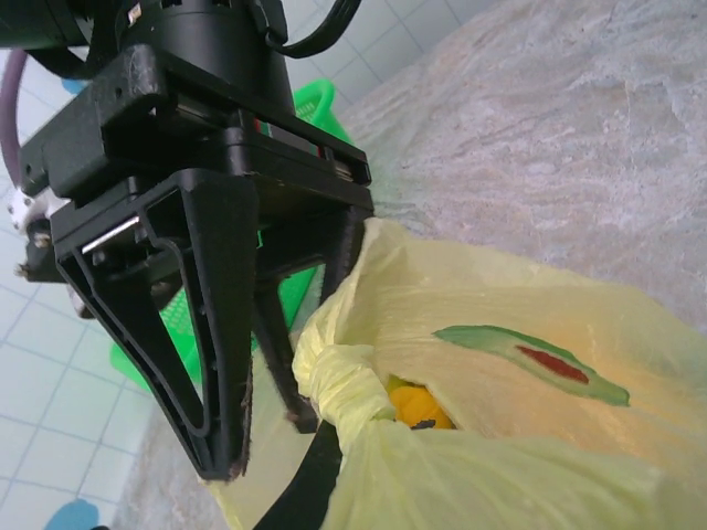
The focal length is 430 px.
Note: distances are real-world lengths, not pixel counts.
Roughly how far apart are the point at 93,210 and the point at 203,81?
0.152 ft

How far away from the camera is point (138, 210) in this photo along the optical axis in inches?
4.10

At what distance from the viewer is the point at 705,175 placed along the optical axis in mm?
242

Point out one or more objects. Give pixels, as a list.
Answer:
- twisted handle (343, 381)

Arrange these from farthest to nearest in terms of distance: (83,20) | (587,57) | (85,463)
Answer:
(85,463), (587,57), (83,20)

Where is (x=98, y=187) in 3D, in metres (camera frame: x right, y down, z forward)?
(-0.067, -0.021, 0.113)

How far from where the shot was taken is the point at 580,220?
0.925ft

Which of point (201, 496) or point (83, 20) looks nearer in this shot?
point (83, 20)

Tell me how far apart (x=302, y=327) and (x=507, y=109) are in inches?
11.16

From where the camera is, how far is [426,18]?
23.75 inches

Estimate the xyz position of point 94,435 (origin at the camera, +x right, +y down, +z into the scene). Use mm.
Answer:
(-342, 224, 568)

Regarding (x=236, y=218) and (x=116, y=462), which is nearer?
(x=236, y=218)

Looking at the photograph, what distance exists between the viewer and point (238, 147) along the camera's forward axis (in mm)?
110

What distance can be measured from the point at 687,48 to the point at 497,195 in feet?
0.506

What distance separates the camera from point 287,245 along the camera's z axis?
167 millimetres

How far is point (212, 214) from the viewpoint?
3.86 inches

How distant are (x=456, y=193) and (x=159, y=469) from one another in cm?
45.0

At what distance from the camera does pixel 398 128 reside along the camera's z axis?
1.680ft
